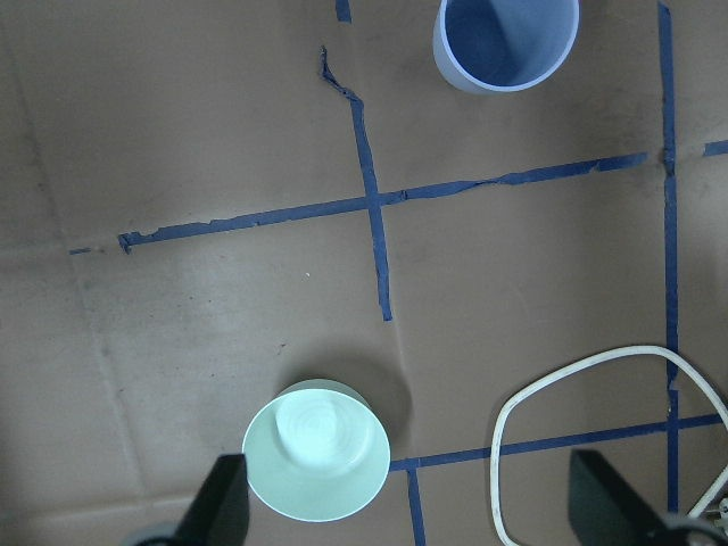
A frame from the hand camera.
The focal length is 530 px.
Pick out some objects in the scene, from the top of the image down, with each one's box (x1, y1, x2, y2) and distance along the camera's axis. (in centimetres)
1. blue plastic cup: [433, 0, 579, 94], 39.2 cm
2. light green cup: [242, 379, 390, 522], 46.2 cm

